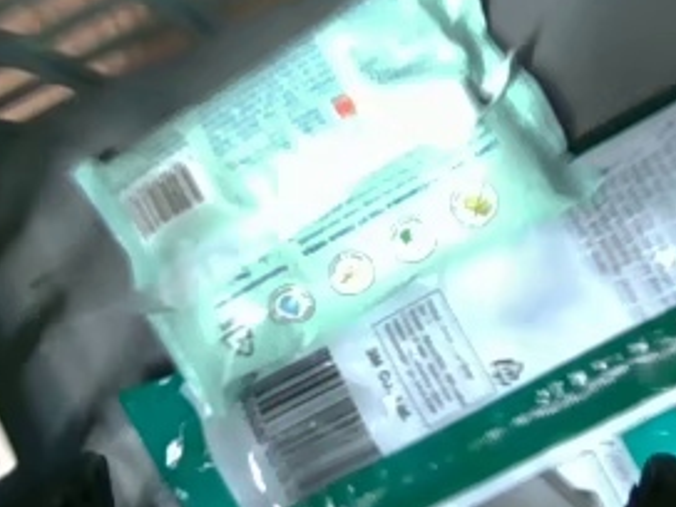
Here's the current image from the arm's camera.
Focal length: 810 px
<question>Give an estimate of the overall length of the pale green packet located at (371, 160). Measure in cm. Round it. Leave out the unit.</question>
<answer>13</answer>
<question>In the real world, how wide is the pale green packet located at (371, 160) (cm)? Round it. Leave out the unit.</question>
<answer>7</answer>
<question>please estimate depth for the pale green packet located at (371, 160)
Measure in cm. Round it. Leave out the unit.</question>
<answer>22</answer>
